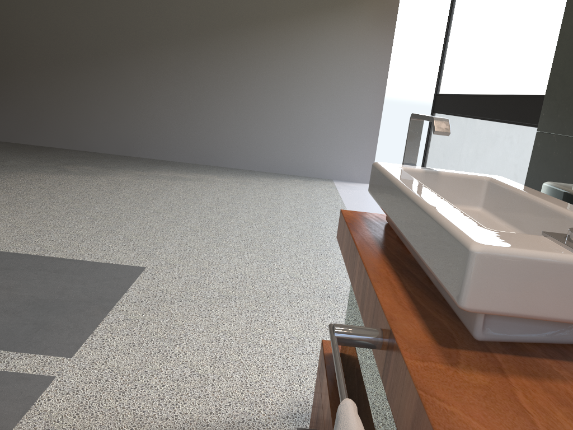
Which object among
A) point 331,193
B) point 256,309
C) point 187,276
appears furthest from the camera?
point 331,193

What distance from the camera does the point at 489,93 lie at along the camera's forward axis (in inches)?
147

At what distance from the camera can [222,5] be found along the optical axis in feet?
19.1

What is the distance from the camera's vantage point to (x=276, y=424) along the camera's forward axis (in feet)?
5.08

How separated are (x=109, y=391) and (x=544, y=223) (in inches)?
54.2

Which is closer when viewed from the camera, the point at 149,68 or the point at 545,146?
the point at 545,146

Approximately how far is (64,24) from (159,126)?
62.4 inches

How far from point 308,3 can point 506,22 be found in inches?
108

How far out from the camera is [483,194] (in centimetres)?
127

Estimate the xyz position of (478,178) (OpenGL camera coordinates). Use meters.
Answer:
(0.49, 0.08, -1.26)

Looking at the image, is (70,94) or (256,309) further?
(70,94)

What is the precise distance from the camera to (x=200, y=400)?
1.62 m

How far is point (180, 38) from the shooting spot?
19.4 feet

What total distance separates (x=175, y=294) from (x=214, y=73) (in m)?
4.15

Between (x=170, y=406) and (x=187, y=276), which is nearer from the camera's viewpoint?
(x=170, y=406)

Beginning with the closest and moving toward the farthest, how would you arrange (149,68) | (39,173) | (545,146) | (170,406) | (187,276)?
(545,146) → (170,406) → (187,276) → (39,173) → (149,68)

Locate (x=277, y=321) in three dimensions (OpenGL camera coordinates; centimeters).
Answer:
(-4, -50, -224)

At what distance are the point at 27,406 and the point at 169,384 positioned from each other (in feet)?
1.41

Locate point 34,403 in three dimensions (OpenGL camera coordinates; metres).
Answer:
(-0.77, -0.59, -1.52)

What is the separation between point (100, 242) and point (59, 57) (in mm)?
3932

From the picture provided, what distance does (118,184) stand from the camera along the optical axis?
4.59 meters

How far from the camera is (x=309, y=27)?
5.86 meters

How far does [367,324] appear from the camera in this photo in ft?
2.77
